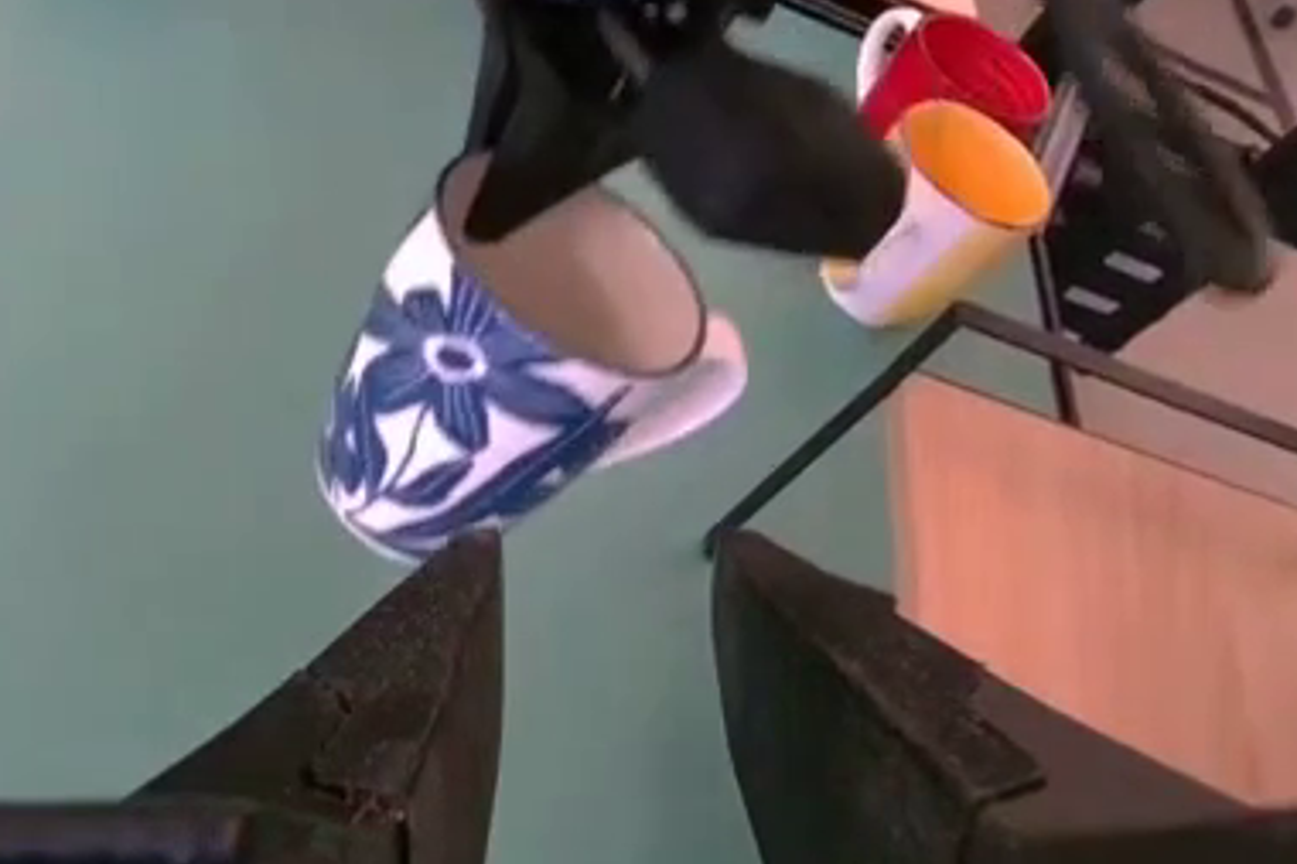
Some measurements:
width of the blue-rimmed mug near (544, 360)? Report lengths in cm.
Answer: About 8.0 centimetres, judging by the image.
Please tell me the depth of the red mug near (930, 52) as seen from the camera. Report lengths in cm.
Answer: Estimated at 64.2 centimetres.
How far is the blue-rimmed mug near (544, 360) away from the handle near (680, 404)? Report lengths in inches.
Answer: About 1.8 inches apart.
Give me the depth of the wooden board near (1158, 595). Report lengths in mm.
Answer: That's 359 millimetres.
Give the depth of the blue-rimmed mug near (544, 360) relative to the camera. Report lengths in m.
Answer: 0.269 metres, roughly.
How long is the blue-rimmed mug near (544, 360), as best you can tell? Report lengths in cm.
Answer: I'd guess 11.3 centimetres.
